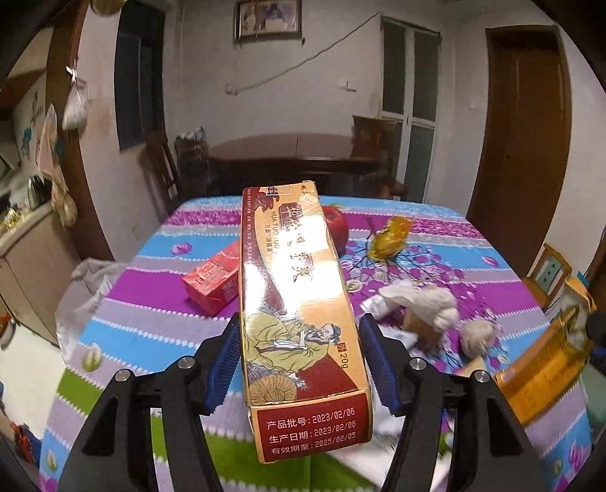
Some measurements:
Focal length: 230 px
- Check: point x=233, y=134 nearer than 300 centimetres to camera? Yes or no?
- yes
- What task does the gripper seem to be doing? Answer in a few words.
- Holding up a carton
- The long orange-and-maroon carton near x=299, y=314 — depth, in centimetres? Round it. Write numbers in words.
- ten centimetres
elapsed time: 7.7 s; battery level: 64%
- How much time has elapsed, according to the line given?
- The elapsed time is 7.7 s.
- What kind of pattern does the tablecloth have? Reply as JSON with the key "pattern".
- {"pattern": "colourful stripes with flowers"}
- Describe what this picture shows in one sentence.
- A two-fingered gripper holds a tall printed box above a table with a colourful cloth and scattered items, in a room with a dark wooden table and doors behind.
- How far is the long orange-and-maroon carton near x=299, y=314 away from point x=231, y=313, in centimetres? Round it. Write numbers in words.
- twenty centimetres
